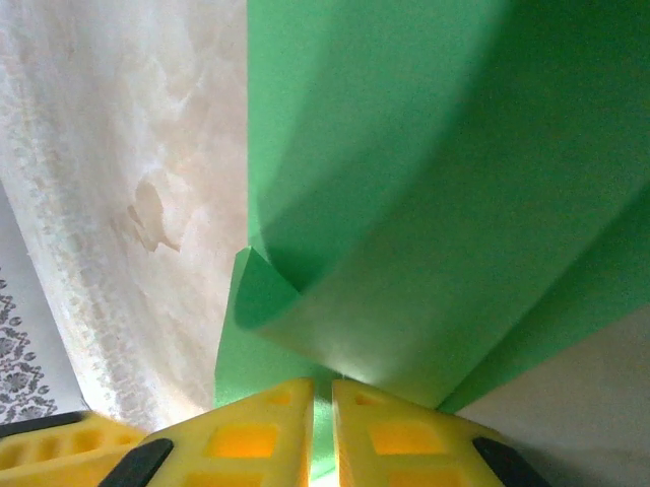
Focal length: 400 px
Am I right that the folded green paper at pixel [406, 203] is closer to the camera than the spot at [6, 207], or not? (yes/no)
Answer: Yes
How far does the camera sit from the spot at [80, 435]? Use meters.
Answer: Roughly 0.148 m.
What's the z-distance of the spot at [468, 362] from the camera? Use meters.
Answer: The spot at [468, 362] sits about 0.064 m away.
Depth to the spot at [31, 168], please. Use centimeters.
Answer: I'd estimate 31.8 cm.
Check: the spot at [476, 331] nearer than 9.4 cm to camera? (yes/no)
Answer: Yes
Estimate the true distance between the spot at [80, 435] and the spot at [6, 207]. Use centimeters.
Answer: Looks like 57.6 cm.
